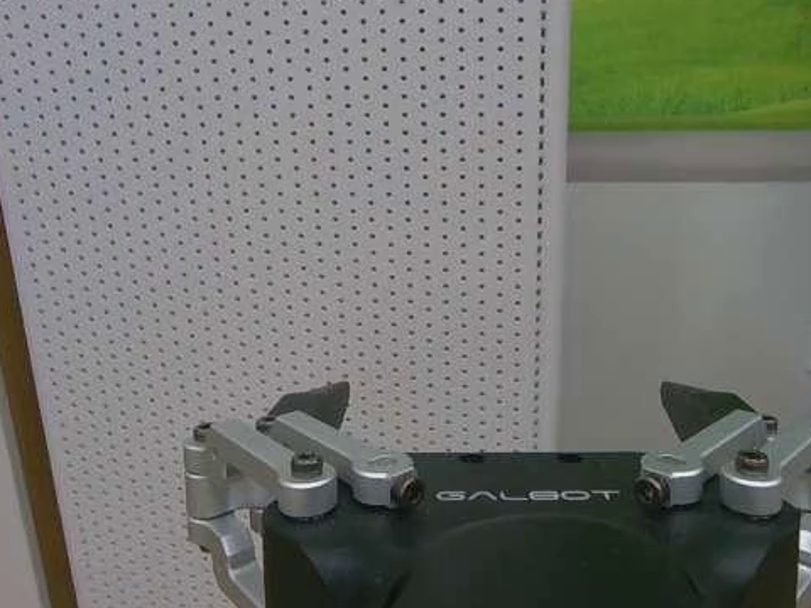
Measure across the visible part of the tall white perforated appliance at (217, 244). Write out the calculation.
True size ≈ 53.3 cm
Edge pixels: (11, 249), (560, 236)
Apparent size = √((560 - 11)² + (249 - 236)²) = 549 px
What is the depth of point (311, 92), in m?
0.586
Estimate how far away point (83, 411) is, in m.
0.688
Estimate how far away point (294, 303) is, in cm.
64.2
